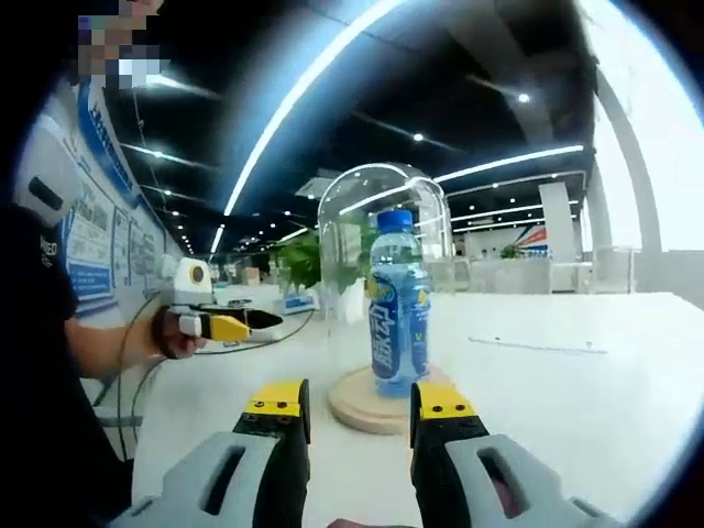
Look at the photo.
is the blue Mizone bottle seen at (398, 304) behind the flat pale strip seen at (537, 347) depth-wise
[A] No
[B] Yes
A

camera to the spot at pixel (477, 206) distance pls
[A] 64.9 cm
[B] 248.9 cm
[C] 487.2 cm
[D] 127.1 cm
C

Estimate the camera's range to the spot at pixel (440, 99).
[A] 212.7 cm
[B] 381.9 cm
A

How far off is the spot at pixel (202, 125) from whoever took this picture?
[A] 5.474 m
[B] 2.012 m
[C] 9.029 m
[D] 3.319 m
B

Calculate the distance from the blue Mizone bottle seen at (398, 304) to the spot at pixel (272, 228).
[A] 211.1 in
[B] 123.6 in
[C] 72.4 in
A

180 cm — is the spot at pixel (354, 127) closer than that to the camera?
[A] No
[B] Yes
A

